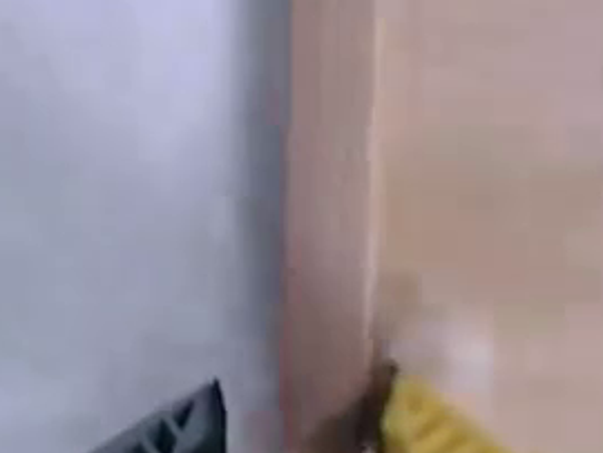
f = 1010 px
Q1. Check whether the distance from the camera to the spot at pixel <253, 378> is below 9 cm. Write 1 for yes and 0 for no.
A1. 0

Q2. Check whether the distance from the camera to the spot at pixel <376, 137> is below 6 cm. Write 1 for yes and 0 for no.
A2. 0

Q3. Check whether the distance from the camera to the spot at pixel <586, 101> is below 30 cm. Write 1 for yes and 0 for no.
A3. 1

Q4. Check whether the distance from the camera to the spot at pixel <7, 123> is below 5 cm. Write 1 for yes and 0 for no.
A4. 0

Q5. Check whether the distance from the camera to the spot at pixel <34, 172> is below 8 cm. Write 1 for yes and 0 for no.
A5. 0

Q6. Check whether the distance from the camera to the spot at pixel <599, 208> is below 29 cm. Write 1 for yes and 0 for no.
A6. 1

